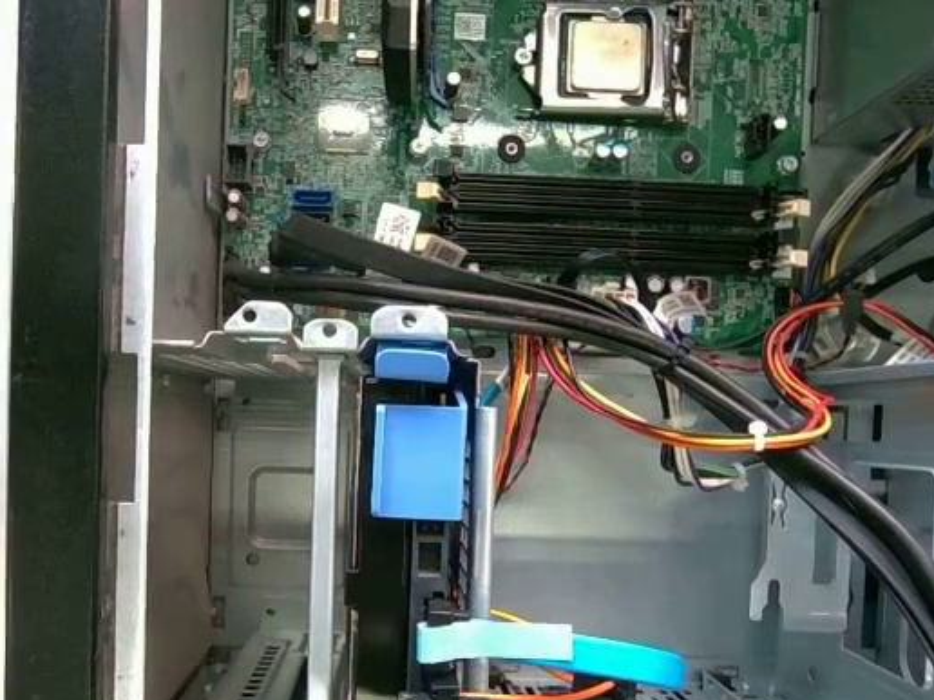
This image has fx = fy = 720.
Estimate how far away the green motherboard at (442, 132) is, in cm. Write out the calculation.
True size ~ 24.5 cm
Edges: (228, 132), (800, 132)
Size in the image = 800 - 228 = 572 px
Distance = focal length * true size / size in the image = 720 * 24.5 / 572 = 30.8 cm
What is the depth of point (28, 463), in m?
0.146
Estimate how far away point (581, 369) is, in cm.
32.3
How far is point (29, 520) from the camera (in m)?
0.146
